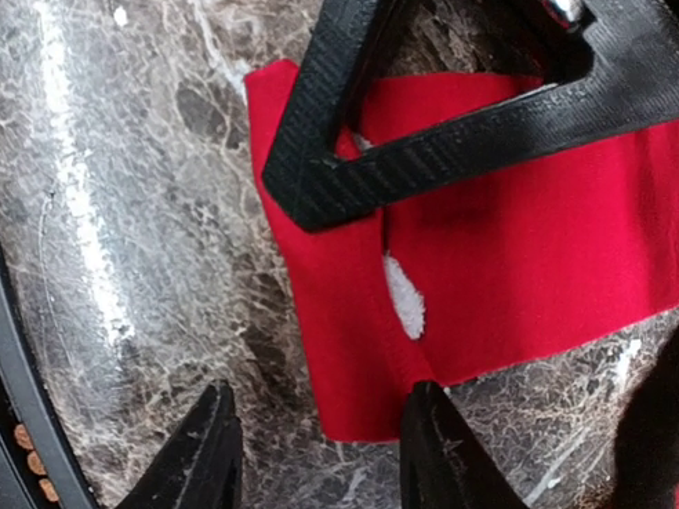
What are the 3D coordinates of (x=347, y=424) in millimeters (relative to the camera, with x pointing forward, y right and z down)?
(108, 2, 41)

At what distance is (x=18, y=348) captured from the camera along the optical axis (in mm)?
96

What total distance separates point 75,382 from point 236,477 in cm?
5.0

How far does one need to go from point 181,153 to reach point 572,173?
0.101m

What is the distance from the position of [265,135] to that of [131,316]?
5.2cm

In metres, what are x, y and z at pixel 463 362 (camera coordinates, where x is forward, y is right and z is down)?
(0.120, 0.033, 0.028)

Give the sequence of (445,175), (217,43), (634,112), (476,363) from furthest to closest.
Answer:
(476,363) → (217,43) → (445,175) → (634,112)

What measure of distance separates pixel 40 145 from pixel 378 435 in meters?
0.106

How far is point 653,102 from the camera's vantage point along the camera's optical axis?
0.185 feet

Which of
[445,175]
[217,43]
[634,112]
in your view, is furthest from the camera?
[217,43]

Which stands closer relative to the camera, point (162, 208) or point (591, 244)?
point (162, 208)

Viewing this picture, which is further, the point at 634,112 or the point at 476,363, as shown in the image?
the point at 476,363

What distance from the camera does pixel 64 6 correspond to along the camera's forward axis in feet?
0.297

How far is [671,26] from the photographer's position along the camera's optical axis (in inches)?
1.96

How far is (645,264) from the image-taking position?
0.427ft

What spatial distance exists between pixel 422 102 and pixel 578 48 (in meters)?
0.052

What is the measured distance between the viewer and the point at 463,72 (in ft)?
0.374

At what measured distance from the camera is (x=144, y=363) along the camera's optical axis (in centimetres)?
10.4

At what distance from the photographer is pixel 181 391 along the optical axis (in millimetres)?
107

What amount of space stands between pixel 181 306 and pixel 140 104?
4.8cm

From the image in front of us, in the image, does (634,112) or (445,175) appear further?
(445,175)

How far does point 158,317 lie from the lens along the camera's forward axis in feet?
0.342

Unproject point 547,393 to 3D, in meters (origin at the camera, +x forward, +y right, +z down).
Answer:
(0.134, 0.065, 0.043)
